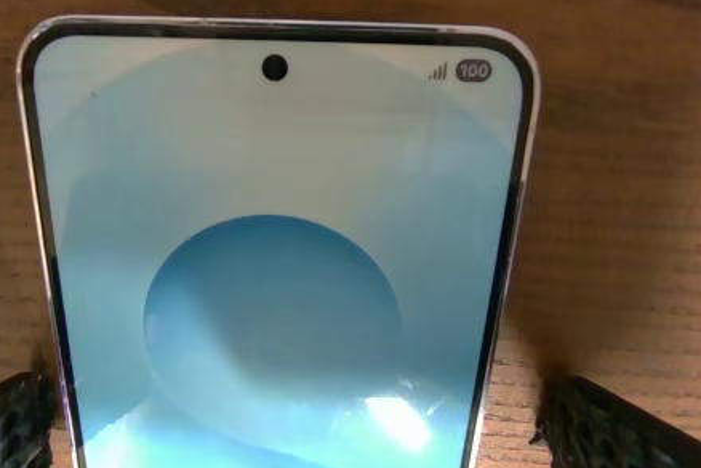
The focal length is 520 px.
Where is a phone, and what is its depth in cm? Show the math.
Position in the image: (280, 159)
Edge pixels: (44, 262), (509, 262)
Span in the image = 509 − 44 = 465 px
Actual span ≈ 7.3 cm
Distance from the camera = focal length × actual span / span in the image = 520 × 7.3 / 465 = 8.2 cm
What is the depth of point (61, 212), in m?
0.079
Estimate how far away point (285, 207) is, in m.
0.078
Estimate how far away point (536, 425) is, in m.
0.098
